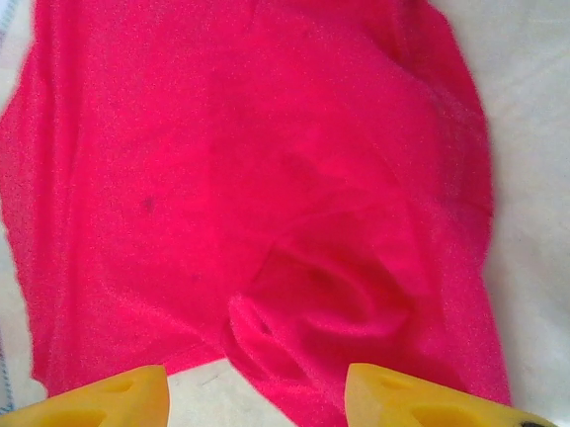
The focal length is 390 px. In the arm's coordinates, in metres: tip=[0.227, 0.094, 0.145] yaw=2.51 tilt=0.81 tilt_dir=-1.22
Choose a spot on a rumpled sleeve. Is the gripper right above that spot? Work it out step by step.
Rumpled sleeve: at (333, 287)
Spot straight below the gripper: (423, 301)
Gap right in the image ≈ -0.048 m
Gap up in the image ≈ 0.002 m
Image right, in the arm's axes = (cos(yaw), sin(yaw)) = (cos(2.51), sin(2.51)) = (-0.807, 0.590)
Image up, in the arm's axes = (-sin(yaw), cos(yaw)) = (-0.590, -0.807)
Move = gap right * image right + gap up * image up = -0.048 * (-0.807, 0.590) + 0.002 * (-0.590, -0.807) = (0.038, -0.030) m
Goal = tip + move = (0.227, 0.094) + (0.038, -0.030) = (0.265, 0.064) m
Distance to move = sqrt(0.038^2 + (-0.030)^2) = 0.048 m
Lined up (within 0.02 m)? 0.048 >= 0.02, so no
